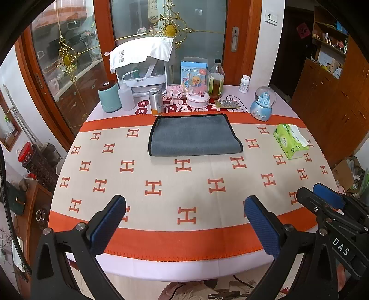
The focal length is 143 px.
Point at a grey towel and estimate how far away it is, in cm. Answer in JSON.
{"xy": [195, 135], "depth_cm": 47.9}
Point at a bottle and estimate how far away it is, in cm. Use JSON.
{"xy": [217, 79], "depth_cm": 57.6}
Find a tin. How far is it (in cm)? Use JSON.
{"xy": [156, 101], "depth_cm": 51.4}
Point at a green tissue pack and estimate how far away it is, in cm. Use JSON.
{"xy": [291, 140], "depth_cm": 40.6}
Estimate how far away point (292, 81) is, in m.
2.026
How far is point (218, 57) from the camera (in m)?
0.668
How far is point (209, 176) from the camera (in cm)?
40.0
